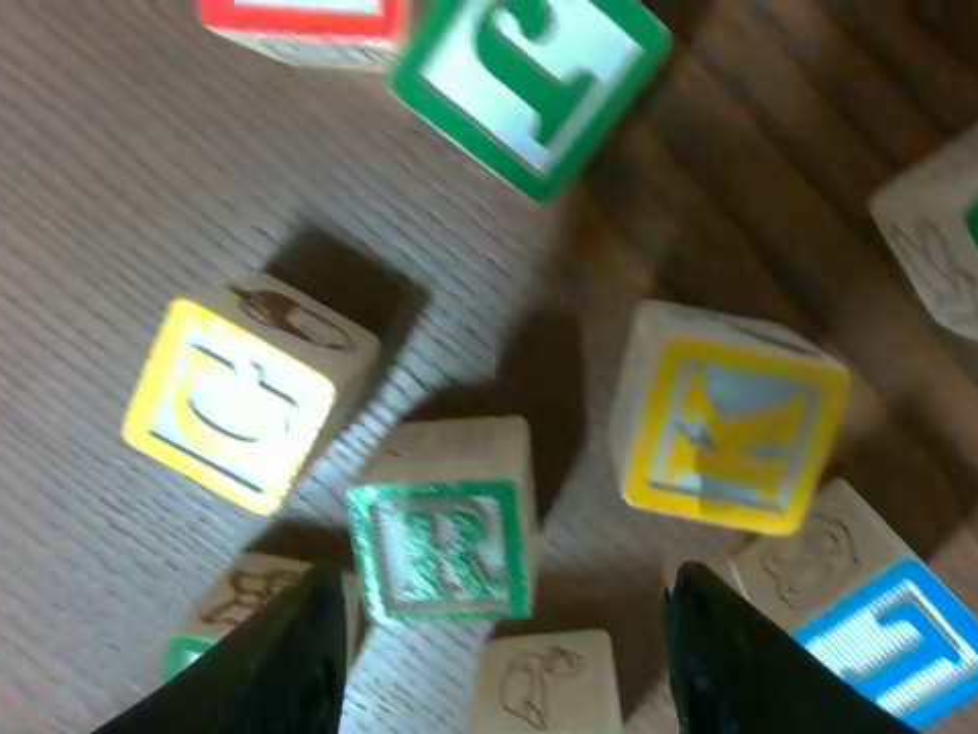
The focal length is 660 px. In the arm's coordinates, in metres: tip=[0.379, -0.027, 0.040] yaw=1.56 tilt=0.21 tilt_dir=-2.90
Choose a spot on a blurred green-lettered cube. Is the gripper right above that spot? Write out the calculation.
Blurred green-lettered cube: at (441, 549)
Going straight down, the gripper lands at: (500, 534)
Gap right in the picture ≈ -0.010 m
Gap up in the picture ≈ -0.004 m
Picture right, in the arm's axes = (cos(yaw), sin(yaw)) = (cos(1.56), sin(1.56)) = (0.011, 1.000)
Picture up, in the arm's axes = (-sin(yaw), cos(yaw)) = (-1.000, 0.011)
Move = gap right · picture right + gap up · picture up = -0.010 · (0.011, 1.000) + (-0.004) · (-1.000, 0.011) = (0.004, -0.010) m
New position = tip + move = (0.379, -0.027) + (0.004, -0.010) = (0.383, -0.037) m
Length of the move = √(0.004² + (-0.010)²) = 0.011 m
Lined up (within 0.02 m)? 0.011 < 0.02, so yes
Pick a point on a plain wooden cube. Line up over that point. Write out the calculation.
Plain wooden cube: at (545, 684)
Going straight down, the gripper lands at: (500, 534)
Gap right in the picture ≈ 0.009 m
Gap up in the picture ≈ -0.042 m
Picture right, in the arm's axes = (cos(yaw), sin(yaw)) = (cos(1.56), sin(1.56)) = (0.011, 1.000)
Picture up, in the arm's axes = (-sin(yaw), cos(yaw)) = (-1.000, 0.011)
Move = gap right · picture right + gap up · picture up = 0.009 · (0.011, 1.000) + (-0.042) · (-1.000, 0.011) = (0.042, 0.009) m
New position = tip + move = (0.379, -0.027) + (0.042, 0.009) = (0.421, -0.018) m
Length of the move = √(0.042² + 0.009²) = 0.043 m
Lined up to begin with (within 0.02 m)? 0.043 ≥ 0.02, so no
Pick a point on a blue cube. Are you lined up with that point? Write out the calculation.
Blue cube: at (903, 643)
Going straight down, the gripper lands at: (500, 534)
Gap right in the picture ≈ 0.070 m
Gap up in the picture ≈ -0.017 m
Picture right, in the arm's axes = (cos(yaw), sin(yaw)) = (cos(1.56), sin(1.56)) = (0.011, 1.000)
Picture up, in the arm's axes = (-sin(yaw), cos(yaw)) = (-1.000, 0.011)
Move = gap right · picture right + gap up · picture up = 0.070 · (0.011, 1.000) + (-0.017) · (-1.000, 0.011) = (0.018, 0.070) m
New position = tip + move = (0.379, -0.027) + (0.018, 0.070) = (0.397, 0.043) m
Length of the move = √(0.018² + 0.070²) = 0.072 m
Lined up (within 0.02 m)? 0.072 ≥ 0.02, so no
